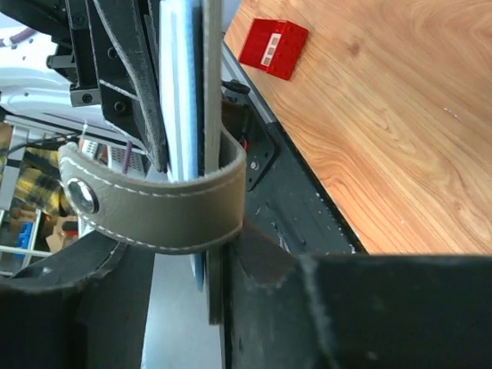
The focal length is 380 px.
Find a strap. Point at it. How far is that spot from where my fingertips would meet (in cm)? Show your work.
Where the fingertips would meet: at (184, 199), depth ≈ 14.9 cm
Strap: at (170, 217), depth ≈ 8.8 cm
Forward = object depth - fingertip depth = 8.8 - 14.9 = -6.1 cm
Right of the fingertips ≈ -0.1 cm
Down from the fingertips ≈ -0.3 cm
Distance = sqrt(forward^2 + right^2 + down^2) = sqrt((-6.1)^2 + (-0.1)^2 + (-0.3)^2) = 6.1 cm
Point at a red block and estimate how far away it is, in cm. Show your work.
Position in the image: (274, 41)
Edges: (264, 70), (283, 21)
Span in pixels = sqrt((283 - 264)^2 + (70 - 21)^2) = 53 px
True span ≈ 6.3 cm
Depth = focal length * true span / span in pixels = 380 * 6.3 / 53 = 45.2 cm
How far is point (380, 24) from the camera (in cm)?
35.1
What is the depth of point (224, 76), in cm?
65.0
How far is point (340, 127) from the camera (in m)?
0.365
